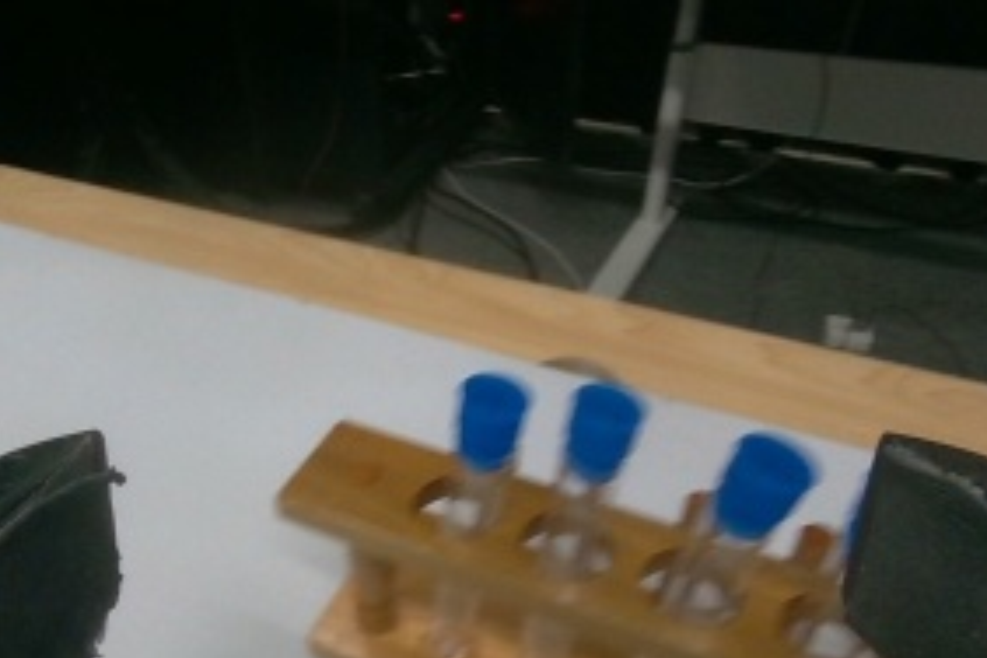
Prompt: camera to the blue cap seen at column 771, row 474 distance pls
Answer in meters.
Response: 0.148

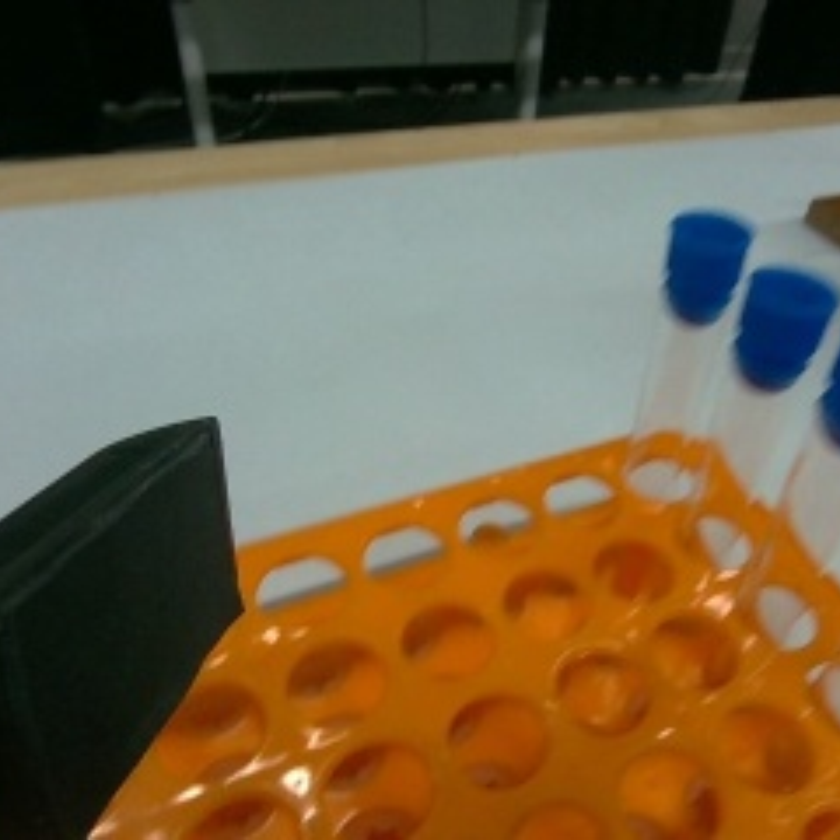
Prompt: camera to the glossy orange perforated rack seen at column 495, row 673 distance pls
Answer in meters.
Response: 0.147

